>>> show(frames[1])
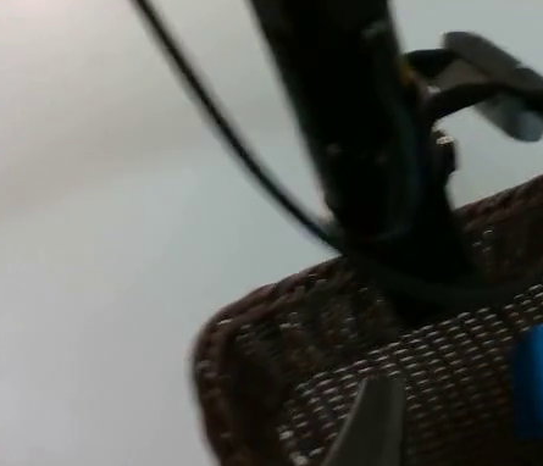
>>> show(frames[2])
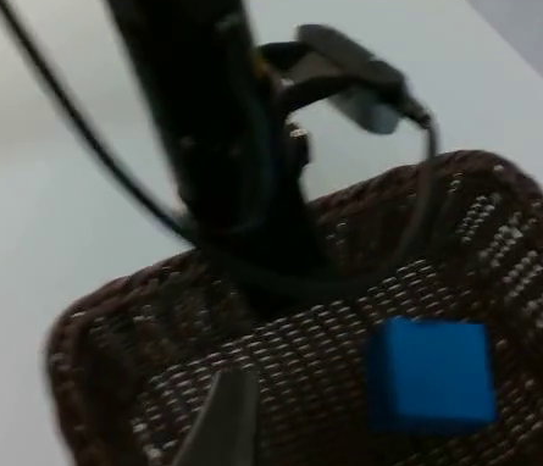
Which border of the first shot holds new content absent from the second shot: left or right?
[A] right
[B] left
[B] left
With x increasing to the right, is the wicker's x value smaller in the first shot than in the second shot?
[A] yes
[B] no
[B] no
